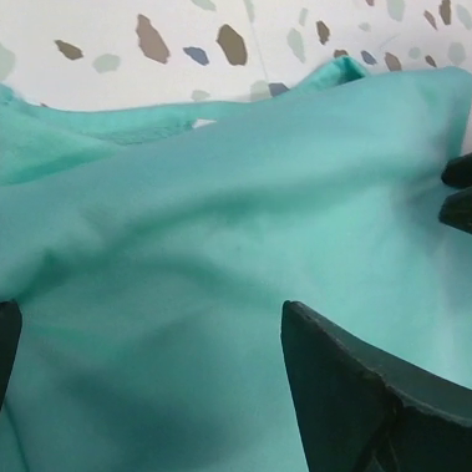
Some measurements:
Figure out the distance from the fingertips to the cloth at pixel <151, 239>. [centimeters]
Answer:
2.4 centimeters
